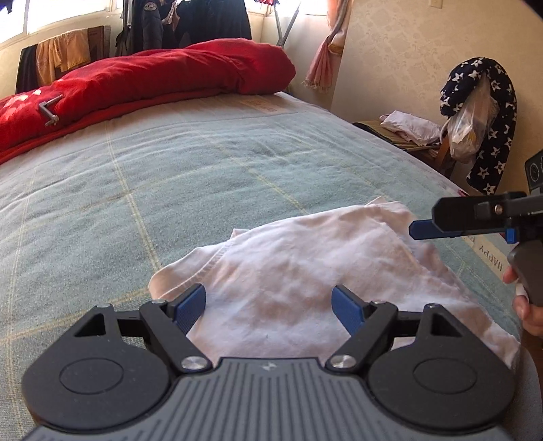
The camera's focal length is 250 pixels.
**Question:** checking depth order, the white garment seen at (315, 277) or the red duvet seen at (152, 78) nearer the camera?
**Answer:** the white garment

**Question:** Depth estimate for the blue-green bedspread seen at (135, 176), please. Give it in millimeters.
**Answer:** 295 millimetres

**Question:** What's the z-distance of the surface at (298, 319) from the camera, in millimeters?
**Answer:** 143 millimetres

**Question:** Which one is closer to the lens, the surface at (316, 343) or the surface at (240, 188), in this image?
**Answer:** the surface at (316, 343)

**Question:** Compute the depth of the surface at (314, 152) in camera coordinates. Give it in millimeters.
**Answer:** 419 millimetres

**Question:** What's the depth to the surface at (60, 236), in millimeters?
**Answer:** 202 millimetres

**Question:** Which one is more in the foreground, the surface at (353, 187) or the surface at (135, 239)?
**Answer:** the surface at (135, 239)

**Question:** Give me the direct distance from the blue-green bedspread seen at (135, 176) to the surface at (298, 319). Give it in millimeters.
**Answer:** 275 millimetres

